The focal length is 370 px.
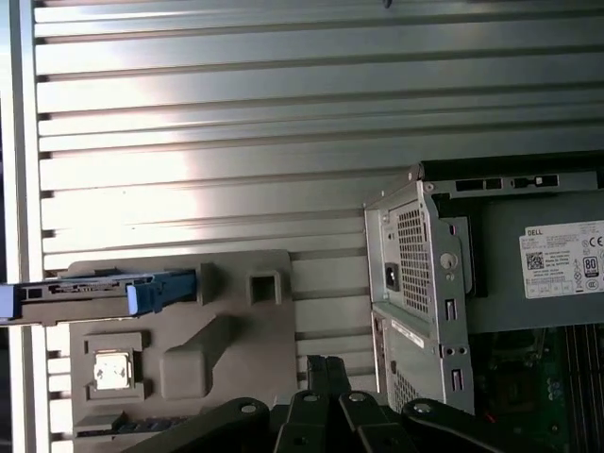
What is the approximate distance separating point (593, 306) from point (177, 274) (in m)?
0.284

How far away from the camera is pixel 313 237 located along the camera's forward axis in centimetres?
37.7

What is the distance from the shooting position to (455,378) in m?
0.201

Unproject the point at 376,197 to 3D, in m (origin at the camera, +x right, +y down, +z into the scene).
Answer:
(0.064, -0.029, 0.321)

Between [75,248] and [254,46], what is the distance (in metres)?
0.274

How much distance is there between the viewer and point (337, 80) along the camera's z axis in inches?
15.19

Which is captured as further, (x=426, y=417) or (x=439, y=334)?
(x=439, y=334)

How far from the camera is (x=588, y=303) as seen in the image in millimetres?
221

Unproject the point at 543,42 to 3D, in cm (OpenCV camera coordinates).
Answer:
(25.8, -20.2, 39.4)

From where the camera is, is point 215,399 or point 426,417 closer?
point 426,417

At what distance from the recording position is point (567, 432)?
13.91 inches

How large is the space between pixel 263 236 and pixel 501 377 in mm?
267

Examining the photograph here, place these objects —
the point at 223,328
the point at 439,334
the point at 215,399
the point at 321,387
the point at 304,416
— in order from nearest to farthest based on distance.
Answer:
1. the point at 304,416
2. the point at 321,387
3. the point at 439,334
4. the point at 223,328
5. the point at 215,399

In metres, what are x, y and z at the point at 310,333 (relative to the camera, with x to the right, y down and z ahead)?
(0.009, 0.102, 0.373)

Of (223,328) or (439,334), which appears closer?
(439,334)

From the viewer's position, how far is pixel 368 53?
15.28 inches

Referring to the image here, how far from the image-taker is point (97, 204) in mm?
374

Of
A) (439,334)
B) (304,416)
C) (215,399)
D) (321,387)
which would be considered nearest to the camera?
(304,416)

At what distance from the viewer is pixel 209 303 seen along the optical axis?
1.197ft

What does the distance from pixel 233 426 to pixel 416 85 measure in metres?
0.381

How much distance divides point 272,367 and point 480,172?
0.857ft

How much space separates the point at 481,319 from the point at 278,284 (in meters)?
0.168

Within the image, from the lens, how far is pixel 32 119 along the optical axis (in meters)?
0.374
